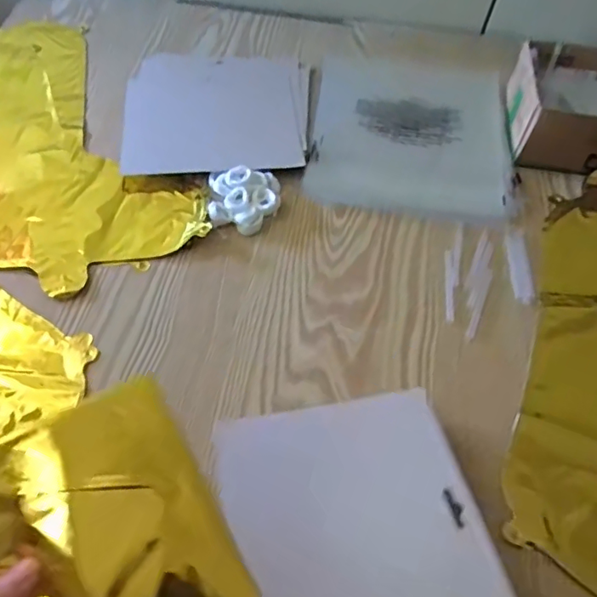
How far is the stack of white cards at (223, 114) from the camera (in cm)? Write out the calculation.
Endpoints: (123, 121), (300, 114)
Real span ≈ 20.1 cm
Span in the image = √((300 - 123)² + (121 - 114)²) = 177 px
Focal length ≈ 550 px
Distance = focal length × real span / span in the image = 550 × 20.1 / 177 = 62.5 cm
